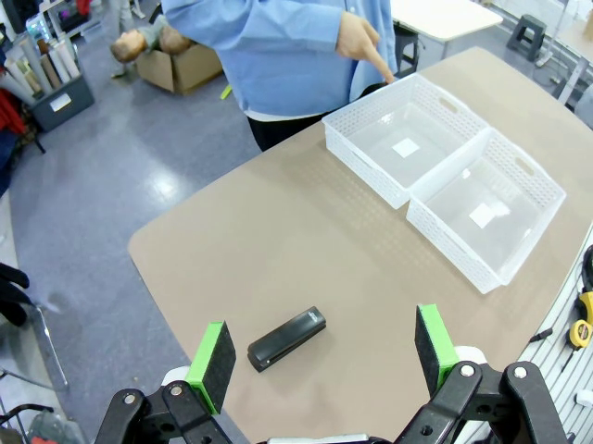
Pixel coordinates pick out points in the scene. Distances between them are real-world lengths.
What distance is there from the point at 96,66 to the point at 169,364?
2.899m

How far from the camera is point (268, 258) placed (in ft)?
1.779

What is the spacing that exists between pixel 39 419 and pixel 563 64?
15.713 ft

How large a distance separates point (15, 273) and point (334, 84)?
167.0cm

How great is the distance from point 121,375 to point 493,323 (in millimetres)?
1422

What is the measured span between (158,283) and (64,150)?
2184 mm

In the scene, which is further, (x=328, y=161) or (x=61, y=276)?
(x=61, y=276)

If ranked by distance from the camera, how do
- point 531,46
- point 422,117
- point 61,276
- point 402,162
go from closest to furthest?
point 402,162, point 422,117, point 61,276, point 531,46

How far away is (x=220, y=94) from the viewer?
7.092 ft

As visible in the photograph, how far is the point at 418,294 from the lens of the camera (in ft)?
1.658

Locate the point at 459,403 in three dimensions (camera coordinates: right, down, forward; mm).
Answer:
(47, 51, 81)

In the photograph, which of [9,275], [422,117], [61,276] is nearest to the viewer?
[422,117]

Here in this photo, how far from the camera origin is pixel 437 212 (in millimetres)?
578

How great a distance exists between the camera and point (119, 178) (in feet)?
5.962

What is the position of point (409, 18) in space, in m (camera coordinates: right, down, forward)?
(0.404, -0.765, 1.015)

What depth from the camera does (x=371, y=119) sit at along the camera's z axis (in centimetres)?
67.8

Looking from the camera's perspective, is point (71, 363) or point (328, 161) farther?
point (71, 363)

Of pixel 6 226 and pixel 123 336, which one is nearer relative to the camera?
pixel 123 336

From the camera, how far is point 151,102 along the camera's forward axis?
2182mm

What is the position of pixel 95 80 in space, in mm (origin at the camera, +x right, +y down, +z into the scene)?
(-1828, -1326, 2450)

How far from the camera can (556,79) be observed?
225.1 cm

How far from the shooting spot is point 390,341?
46.9cm

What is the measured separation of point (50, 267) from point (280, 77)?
5.494ft
